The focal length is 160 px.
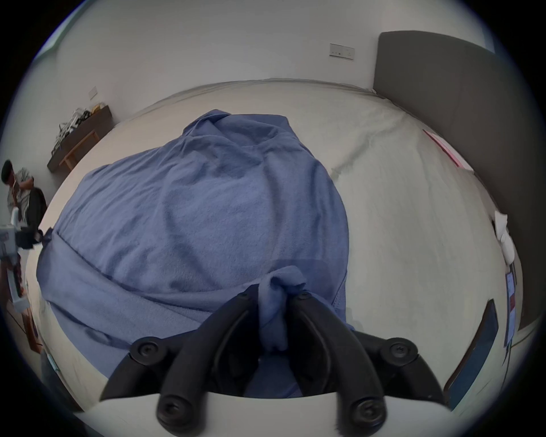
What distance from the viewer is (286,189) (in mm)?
153

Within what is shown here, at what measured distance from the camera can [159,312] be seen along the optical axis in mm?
97

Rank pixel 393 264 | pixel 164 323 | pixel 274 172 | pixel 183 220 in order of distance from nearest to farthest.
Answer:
pixel 164 323 < pixel 393 264 < pixel 183 220 < pixel 274 172

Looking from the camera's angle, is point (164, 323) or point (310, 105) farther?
point (310, 105)

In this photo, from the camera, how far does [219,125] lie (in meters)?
0.218

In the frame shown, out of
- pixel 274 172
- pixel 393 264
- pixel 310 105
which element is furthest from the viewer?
pixel 310 105

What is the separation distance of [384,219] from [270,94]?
0.555 meters

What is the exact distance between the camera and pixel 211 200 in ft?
0.495

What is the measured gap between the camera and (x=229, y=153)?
0.613 ft

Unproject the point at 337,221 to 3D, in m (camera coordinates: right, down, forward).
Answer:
(0.058, 0.002, 0.139)

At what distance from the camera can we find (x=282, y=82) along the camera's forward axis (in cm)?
66.0

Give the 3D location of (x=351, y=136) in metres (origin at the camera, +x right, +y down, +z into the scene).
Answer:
(0.142, -0.149, 0.246)

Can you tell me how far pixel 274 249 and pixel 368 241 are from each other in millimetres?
86

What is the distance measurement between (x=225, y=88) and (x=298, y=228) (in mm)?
891

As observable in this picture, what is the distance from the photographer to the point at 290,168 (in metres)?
0.168

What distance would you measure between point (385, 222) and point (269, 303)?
0.137m

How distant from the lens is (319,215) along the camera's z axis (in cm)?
14.1

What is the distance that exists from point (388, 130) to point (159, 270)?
492 mm

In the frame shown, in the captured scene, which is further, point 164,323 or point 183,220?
point 183,220

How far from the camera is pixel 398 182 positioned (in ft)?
0.577

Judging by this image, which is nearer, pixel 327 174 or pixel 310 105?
pixel 327 174

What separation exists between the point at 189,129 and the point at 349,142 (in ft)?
0.876

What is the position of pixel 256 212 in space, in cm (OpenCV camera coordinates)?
(-1.5, -0.5, 14.3)
